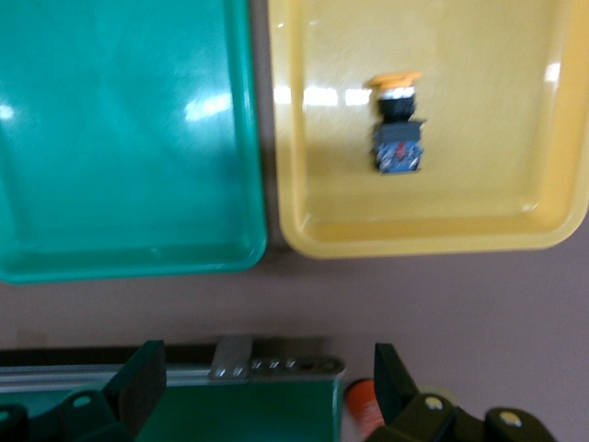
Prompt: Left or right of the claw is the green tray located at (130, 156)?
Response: Left for the green tray located at (130, 156).

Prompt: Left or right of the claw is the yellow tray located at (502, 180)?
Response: Right for the yellow tray located at (502, 180).

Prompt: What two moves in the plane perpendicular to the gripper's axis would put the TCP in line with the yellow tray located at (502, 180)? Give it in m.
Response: The gripper should go 0.20 m right and 0.08 m up.

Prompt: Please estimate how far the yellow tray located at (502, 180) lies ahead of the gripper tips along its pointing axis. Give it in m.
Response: About 0.17 m, forward only.

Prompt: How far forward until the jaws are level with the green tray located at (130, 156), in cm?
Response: Approximately 16 cm.

